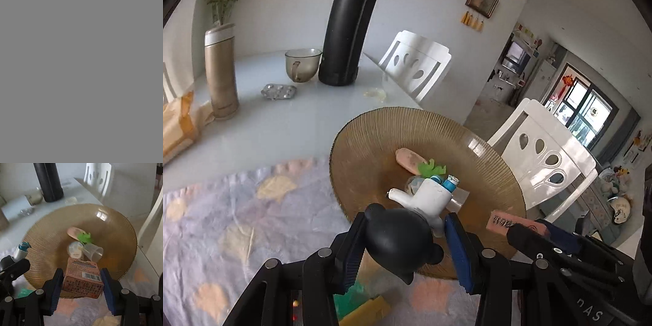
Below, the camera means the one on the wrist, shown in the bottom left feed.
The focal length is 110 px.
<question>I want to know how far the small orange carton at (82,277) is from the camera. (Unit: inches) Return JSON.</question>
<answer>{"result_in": 4.0}</answer>
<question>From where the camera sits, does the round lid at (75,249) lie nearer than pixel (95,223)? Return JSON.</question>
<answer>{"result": true}</answer>
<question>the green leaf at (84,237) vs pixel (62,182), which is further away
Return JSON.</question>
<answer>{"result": "pixel (62,182)"}</answer>
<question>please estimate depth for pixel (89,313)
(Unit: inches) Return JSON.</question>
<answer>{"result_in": 7.2}</answer>
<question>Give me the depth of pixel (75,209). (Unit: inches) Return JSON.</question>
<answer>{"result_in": 12.5}</answer>
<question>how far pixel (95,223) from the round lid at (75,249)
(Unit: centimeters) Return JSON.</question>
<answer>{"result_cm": 10.2}</answer>
